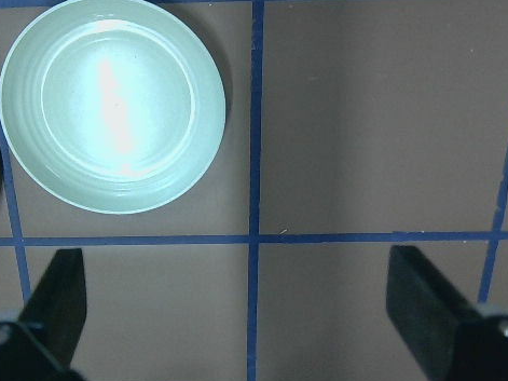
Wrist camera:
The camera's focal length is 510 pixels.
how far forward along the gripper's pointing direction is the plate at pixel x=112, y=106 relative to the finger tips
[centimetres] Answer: 29.9 centimetres
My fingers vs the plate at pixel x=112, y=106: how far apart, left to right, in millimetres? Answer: left: 96 millimetres
